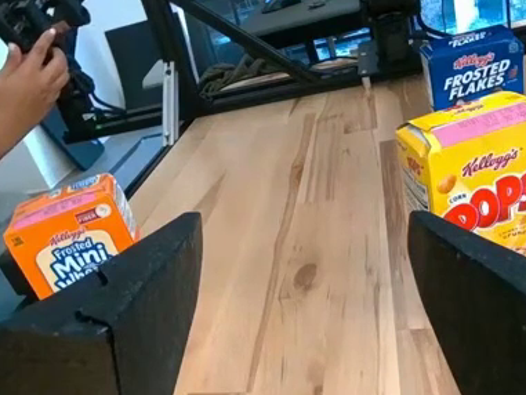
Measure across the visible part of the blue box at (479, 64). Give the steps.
Actual size ≈ 7.7 cm
Endpoints: (426, 76), (522, 56)
Apparent size = √((522 - 426)² + (76 - 56)²) = 98 px
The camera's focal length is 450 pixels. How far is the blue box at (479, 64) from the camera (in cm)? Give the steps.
Depth = focal length × actual size / apparent size = 450 × 7.7 / 98 = 35.4 cm
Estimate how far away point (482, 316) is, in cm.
7.5
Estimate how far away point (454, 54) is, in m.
0.368
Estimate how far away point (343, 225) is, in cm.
40.3
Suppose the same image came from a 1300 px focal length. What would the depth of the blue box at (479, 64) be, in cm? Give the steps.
Depth = focal length × actual size / apparent size = 1300 × 7.7 / 98 = 102.1 cm
